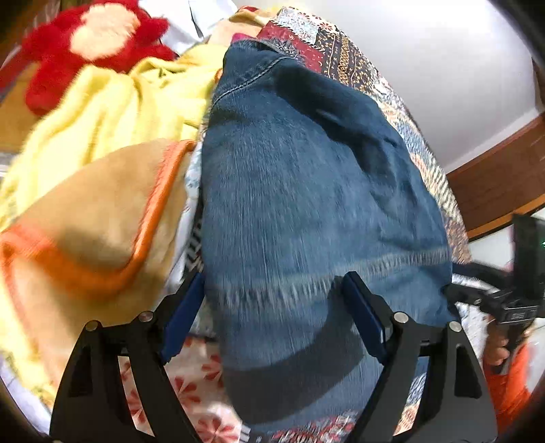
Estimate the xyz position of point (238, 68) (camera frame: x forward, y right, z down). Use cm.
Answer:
(12.2, -2.6, -11.1)

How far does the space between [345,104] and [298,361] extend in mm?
155

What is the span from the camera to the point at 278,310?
0.293ft

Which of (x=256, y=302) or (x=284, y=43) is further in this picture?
(x=284, y=43)

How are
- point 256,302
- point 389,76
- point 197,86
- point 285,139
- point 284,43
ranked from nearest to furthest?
point 256,302 → point 285,139 → point 197,86 → point 284,43 → point 389,76

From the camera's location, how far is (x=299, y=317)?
0.300 feet

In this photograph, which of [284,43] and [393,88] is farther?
[393,88]

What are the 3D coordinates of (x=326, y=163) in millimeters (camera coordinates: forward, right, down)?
(119, 32, -33)

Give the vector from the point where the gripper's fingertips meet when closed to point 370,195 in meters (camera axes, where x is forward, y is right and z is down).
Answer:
(0.002, 0.067, -0.051)

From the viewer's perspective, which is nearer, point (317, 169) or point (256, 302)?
point (256, 302)

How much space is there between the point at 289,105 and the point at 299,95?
0.037 feet

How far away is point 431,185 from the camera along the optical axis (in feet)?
0.956

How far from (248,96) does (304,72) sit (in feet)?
0.134

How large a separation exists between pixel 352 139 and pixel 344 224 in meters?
0.063

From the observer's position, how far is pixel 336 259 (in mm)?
106

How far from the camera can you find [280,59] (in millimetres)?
115

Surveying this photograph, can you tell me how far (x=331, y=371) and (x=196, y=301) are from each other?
3.08 inches

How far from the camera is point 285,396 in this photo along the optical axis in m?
0.077

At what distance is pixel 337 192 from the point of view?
0.380 feet

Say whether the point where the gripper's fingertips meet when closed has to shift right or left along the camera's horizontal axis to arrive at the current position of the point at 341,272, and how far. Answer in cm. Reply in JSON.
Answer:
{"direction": "right", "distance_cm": 3.7}

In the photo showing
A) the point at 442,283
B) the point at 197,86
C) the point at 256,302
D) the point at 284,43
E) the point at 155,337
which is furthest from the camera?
the point at 284,43

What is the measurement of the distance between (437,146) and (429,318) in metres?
2.228

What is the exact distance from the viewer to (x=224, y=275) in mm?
93

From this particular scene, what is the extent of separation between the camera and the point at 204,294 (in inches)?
4.02

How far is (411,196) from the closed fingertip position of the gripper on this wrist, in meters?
0.122

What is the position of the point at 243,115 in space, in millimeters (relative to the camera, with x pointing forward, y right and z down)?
(115, -18, -63)

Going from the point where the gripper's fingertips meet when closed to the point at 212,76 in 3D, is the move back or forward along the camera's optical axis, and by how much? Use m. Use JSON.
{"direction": "forward", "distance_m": 0.054}
